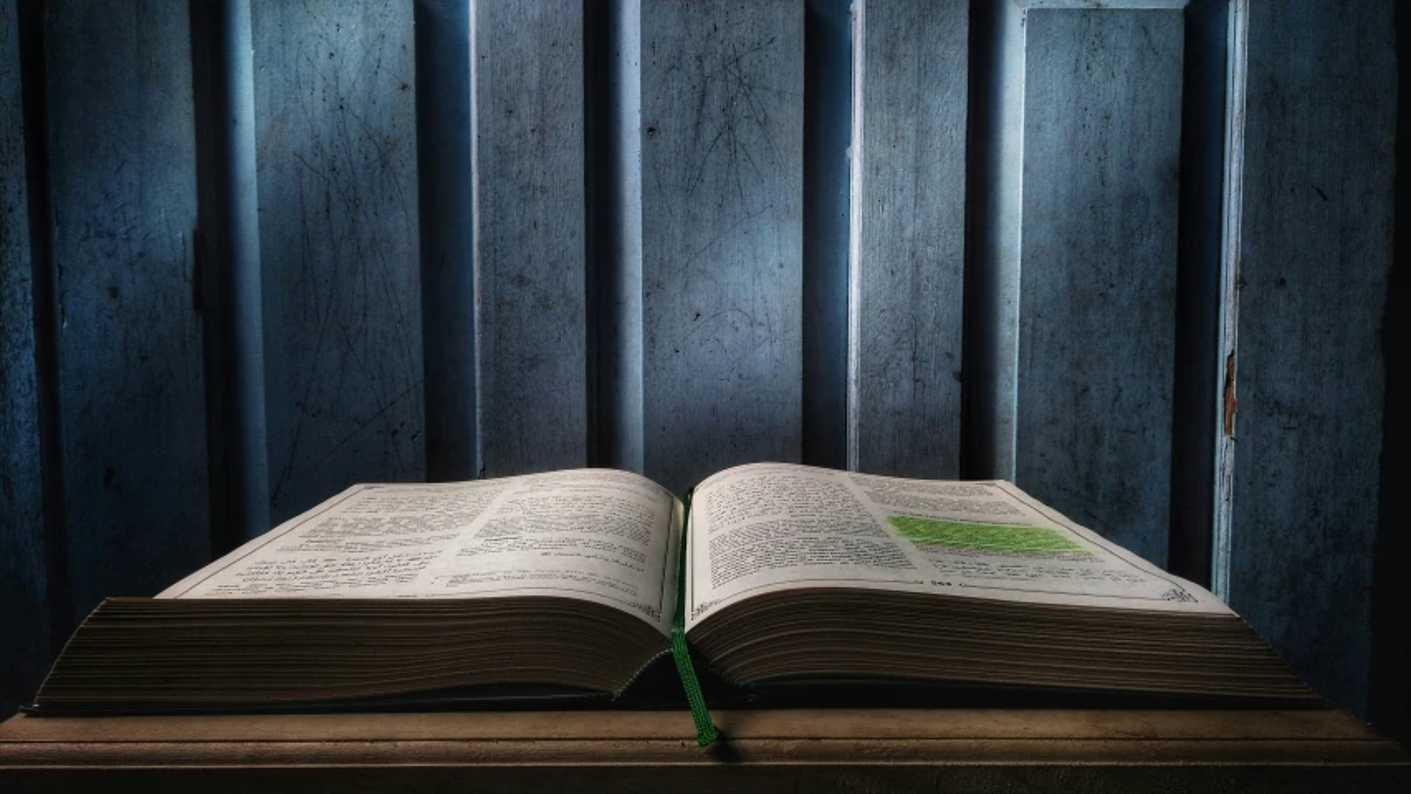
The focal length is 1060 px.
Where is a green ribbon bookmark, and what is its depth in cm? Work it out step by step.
Position in the image: (682, 647)
Endpoints: (688, 492), (702, 746)
Apparent size = √((702 − 688)² + (746 − 492)²) = 254 px
Real size ≈ 7.0 cm
Depth = focal length × real size / apparent size = 1060 × 7.0 / 254 = 29.2 cm
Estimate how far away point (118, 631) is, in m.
0.300
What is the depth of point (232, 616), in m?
0.303
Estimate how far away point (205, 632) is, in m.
0.301
